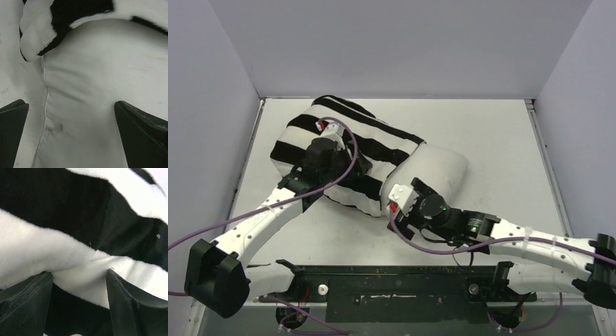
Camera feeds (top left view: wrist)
Please estimate how far the pillow located at column 122, row 70 lies ahead of the gripper tips along its pointing axis.
Answer:
2.2 cm
can u tell if the pillow located at column 122, row 70 is left or right of gripper
Answer:
Right
